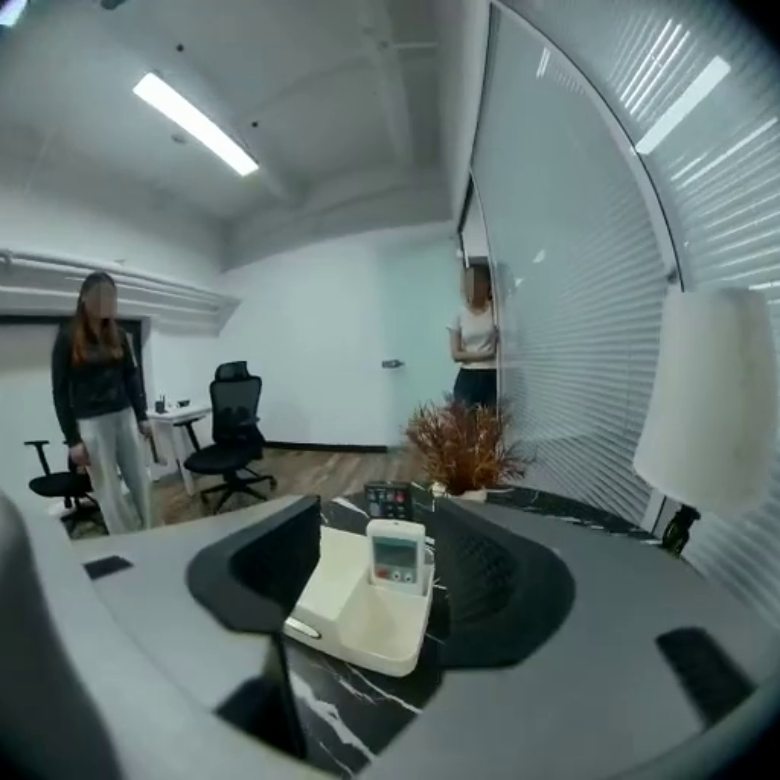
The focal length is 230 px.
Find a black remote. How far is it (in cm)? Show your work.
Pixel: (386, 498)
Edge pixels: (364, 501), (412, 501)
Apparent size = 412 - 364 = 48 px
Real size ≈ 5.0 cm
Distance from the camera = focal length · real size / apparent size = 230 · 5.0 / 48 = 24.0 cm
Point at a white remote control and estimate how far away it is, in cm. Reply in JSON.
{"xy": [396, 556], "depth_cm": 20.4}
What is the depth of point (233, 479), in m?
1.75
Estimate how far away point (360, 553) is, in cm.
24.6
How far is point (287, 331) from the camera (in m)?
2.65
